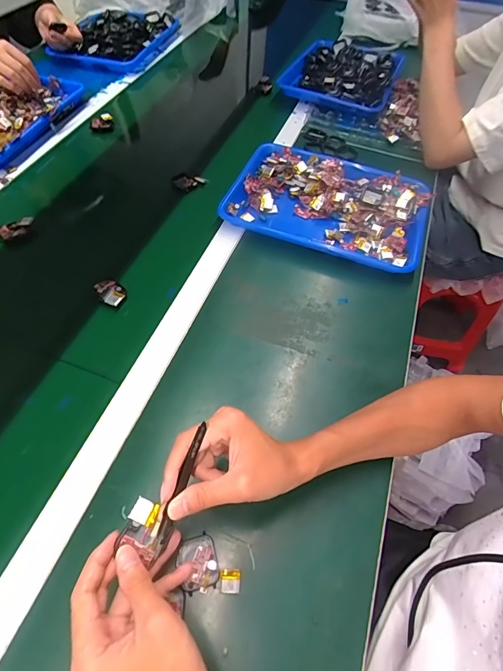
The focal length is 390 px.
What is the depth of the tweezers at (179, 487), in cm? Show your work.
Opposite edges: (202, 421), (159, 544)
Physical size across the line of sight ≈ 11.1 cm
Size in the image = √((202 - 159)² + (544 - 421)²) = 130 px
Distance = focal length · physical size / size in the image = 390 · 11.1 / 130 = 33.3 cm
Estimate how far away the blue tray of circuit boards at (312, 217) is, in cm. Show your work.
Opposite edges: (237, 176), (425, 233)
Physical size across the line of sight ≈ 35.1 cm
Size in the image = √((425 - 237)² + (233 - 176)²) = 196 px
Distance = focal length · physical size / size in the image = 390 · 35.1 / 196 = 69.8 cm
